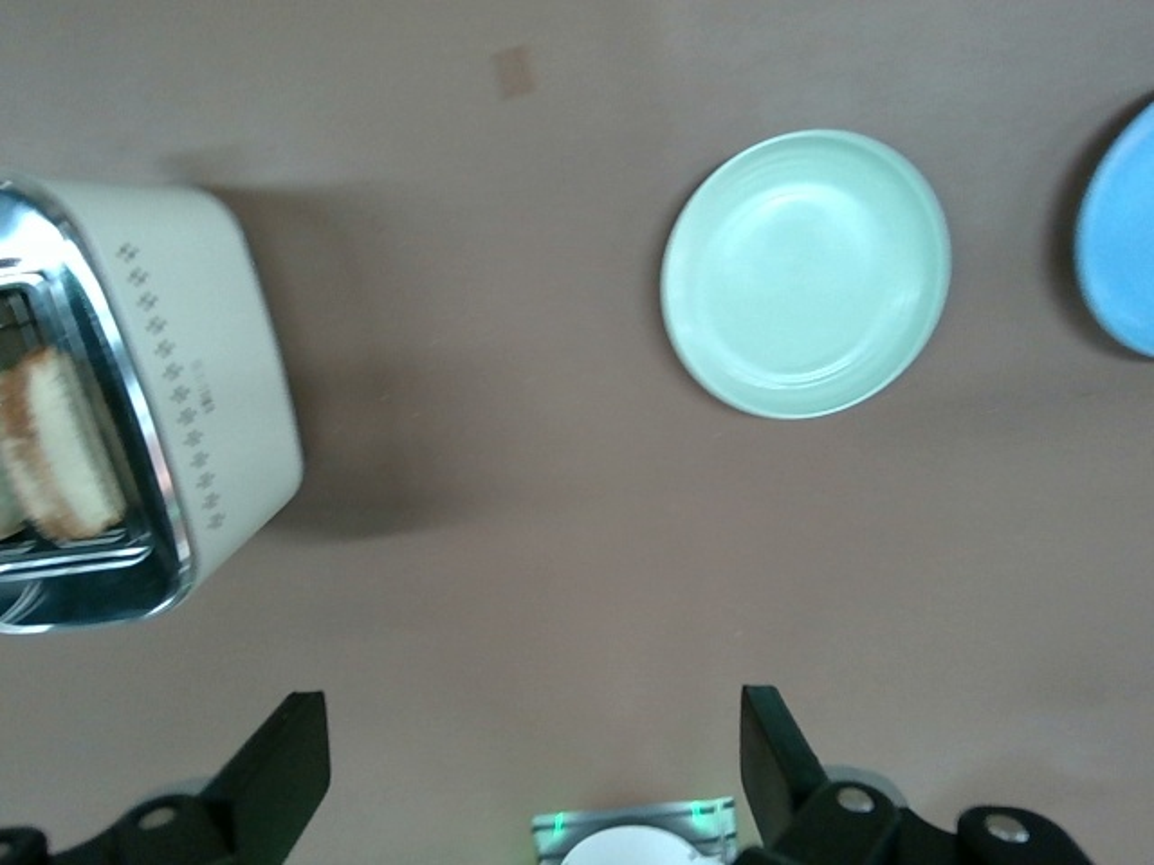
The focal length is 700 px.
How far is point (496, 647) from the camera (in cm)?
61.4
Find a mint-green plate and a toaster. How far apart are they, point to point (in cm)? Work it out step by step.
Mint-green plate: at (806, 269), depth: about 50.3 cm
Toaster: at (130, 283), depth: about 36.8 cm
Offset in the image plane: about 40.3 cm
Depth offset = 50.3 - 36.8 = 13.5 cm
Total distance = sqrt(offset in the image plane^2 + depth offset^2) = sqrt(40.3^2 + 13.5^2) = 42.5 cm
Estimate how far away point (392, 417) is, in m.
0.548
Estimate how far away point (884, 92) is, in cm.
47.1
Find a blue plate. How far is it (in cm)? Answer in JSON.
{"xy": [1115, 220], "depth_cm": 48.7}
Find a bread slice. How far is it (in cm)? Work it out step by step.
Position in the image: (58, 464)
Opposite edges: (19, 360), (85, 538)
Apparent span = sqrt((85 - 19)^2 + (538 - 360)^2) = 190 px
True span: about 9.8 cm
Depth = focal length * true span / apparent span = 700 * 9.8 / 190 = 36.1 cm
